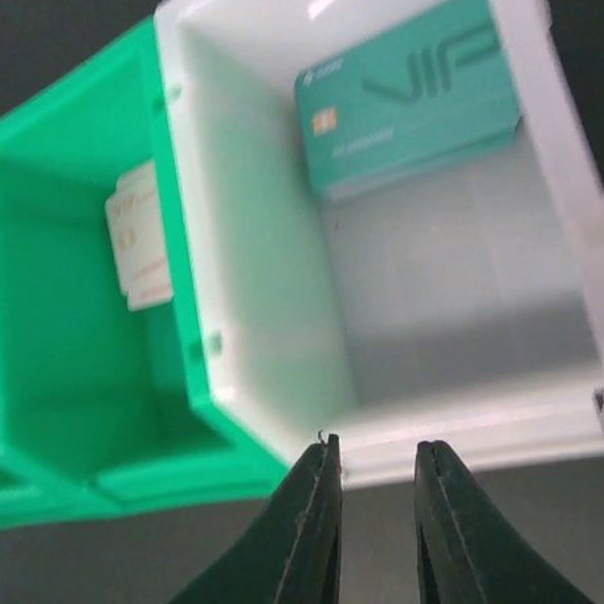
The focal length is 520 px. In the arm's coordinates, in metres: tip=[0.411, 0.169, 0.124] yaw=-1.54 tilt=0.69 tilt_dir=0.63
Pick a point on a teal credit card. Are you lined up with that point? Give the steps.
Teal credit card: at (419, 100)
Going straight down, the gripper lands at: (476, 417)
Offset right in the image ≈ -0.024 m
Offset up in the image ≈ 0.115 m
Image right, in the arm's axes = (cos(yaw), sin(yaw)) = (cos(-1.54), sin(-1.54)) = (0.031, -1.000)
Image up, in the arm's axes = (-sin(yaw), cos(yaw)) = (1.000, 0.031)
Move = offset right × image right + offset up × image up = -0.024 × (0.031, -1.000) + 0.115 × (1.000, 0.031) = (0.114, 0.028) m
Target = tip + move = (0.411, 0.169) + (0.114, 0.028) = (0.525, 0.197) m
Length of the move = √(0.114² + 0.028²) = 0.117 m
Lined up (within 0.02 m)? 0.117 ≥ 0.02, so no
